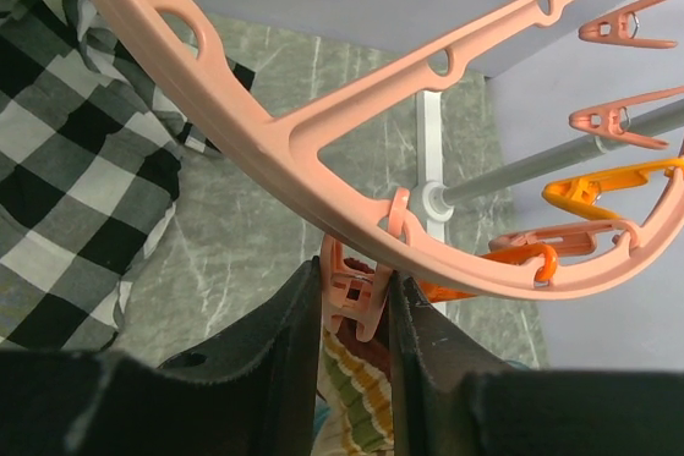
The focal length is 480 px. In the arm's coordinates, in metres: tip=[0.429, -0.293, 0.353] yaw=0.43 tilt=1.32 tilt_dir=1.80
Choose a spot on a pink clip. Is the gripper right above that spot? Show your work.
Pink clip: pixel (353, 287)
Where the gripper would land: (358, 275)
Error right in the picture ~ -0.003 m
Error up in the picture ~ -0.005 m
Picture right, in the arm's axes = (cos(yaw), sin(yaw)) = (cos(0.43), sin(0.43)) = (0.909, 0.417)
Picture up, in the arm's axes = (-sin(yaw), cos(yaw)) = (-0.417, 0.909)
Move = error right * picture right + error up * picture up = -0.003 * (0.909, 0.417) + (-0.005) * (-0.417, 0.909) = (-0.001, -0.006) m
Target = tip + move = (0.429, -0.293) + (-0.001, -0.006) = (0.428, -0.299) m
Distance to move = sqrt((-0.001)**2 + (-0.006)**2) = 0.006 m
Lined up (within 0.02 m)? 0.006 < 0.02, so yes
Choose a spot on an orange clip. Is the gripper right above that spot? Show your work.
Orange clip: pixel (576, 193)
Where the gripper would land: (358, 275)
Error right in the picture ~ 0.120 m
Error up in the picture ~ 0.058 m
Picture right, in the arm's axes = (cos(yaw), sin(yaw)) = (cos(0.43), sin(0.43)) = (0.909, 0.417)
Picture up, in the arm's axes = (-sin(yaw), cos(yaw)) = (-0.417, 0.909)
Move = error right * picture right + error up * picture up = 0.120 * (0.909, 0.417) + 0.058 * (-0.417, 0.909) = (0.085, 0.103) m
Target = tip + move = (0.429, -0.293) + (0.085, 0.103) = (0.514, -0.190) m
Distance to move = sqrt(0.085**2 + 0.103**2) = 0.134 m
Lined up (within 0.02 m)? 0.134 >= 0.02, so no
